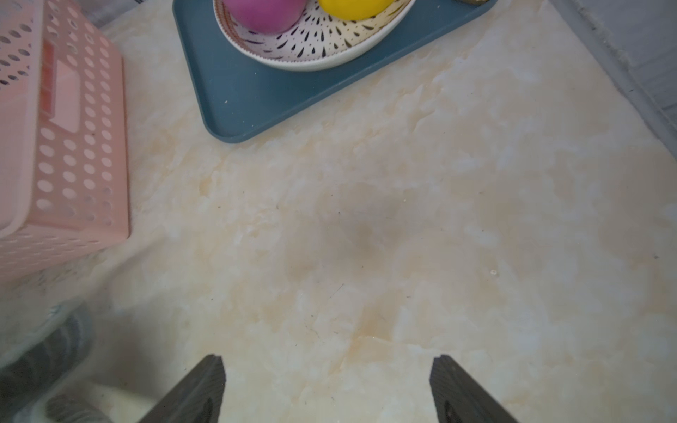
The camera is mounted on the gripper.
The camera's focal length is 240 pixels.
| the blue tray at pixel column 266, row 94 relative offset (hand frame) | 2.8 inches left / 3.4 inches up / 7.9 inches forward. |
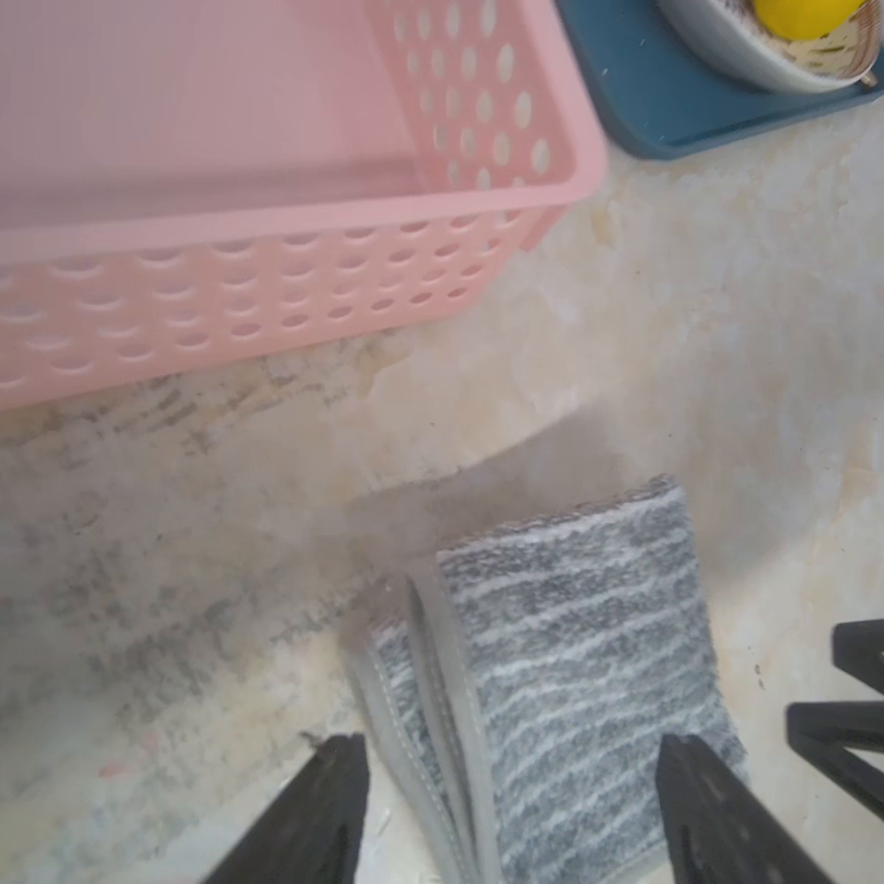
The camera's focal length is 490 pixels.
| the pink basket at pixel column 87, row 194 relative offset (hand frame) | 5.1 inches left / 3.4 inches up / 4.5 inches forward. |
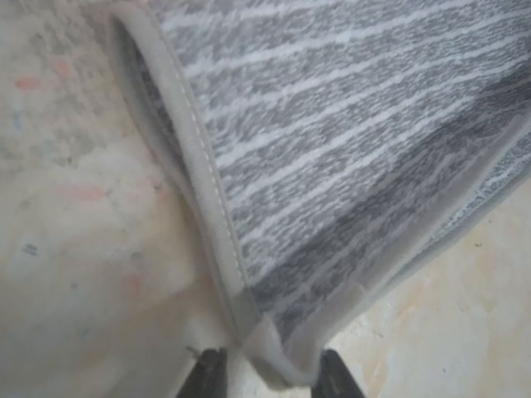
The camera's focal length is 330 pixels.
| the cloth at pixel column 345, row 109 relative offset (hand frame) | 1.3 inches right / 1.9 inches up / 2.3 inches forward. |
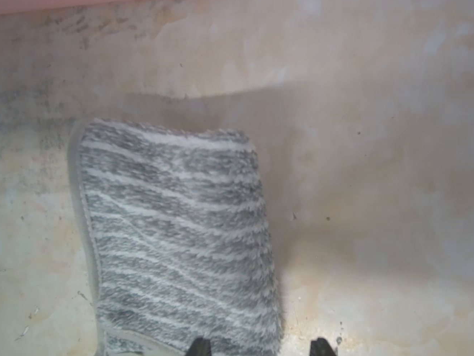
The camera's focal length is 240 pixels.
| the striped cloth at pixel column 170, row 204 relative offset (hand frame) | 2.0 inches left / 1.2 inches up / 1.8 inches forward. |
